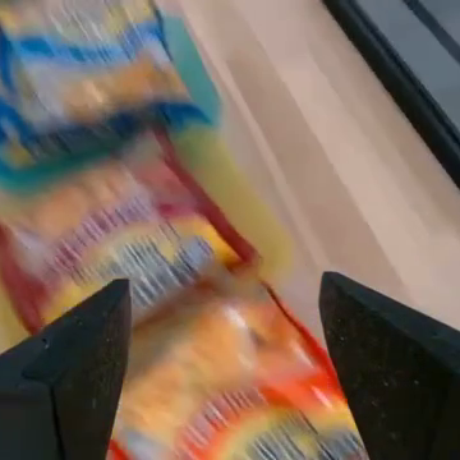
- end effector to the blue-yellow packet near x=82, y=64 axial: 19.7 centimeters
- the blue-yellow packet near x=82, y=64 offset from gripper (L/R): Left by 7.7 centimeters
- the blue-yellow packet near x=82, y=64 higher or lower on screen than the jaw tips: Higher
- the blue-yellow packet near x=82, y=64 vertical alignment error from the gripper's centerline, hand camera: Up by 6.2 centimeters
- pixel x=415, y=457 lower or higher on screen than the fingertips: Lower
